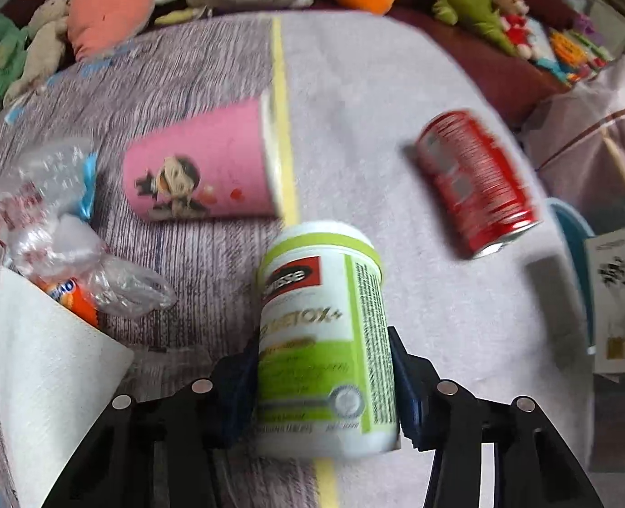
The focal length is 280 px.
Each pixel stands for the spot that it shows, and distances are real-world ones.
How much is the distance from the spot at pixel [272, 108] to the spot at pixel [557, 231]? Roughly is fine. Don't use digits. twenty-nine centimetres
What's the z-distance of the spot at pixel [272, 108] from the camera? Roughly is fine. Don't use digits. twenty-one centimetres
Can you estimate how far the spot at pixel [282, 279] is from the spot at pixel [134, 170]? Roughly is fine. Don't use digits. ten centimetres
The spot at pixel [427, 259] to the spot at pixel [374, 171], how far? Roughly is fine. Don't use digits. seven centimetres
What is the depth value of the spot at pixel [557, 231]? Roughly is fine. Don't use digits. nineteen centimetres
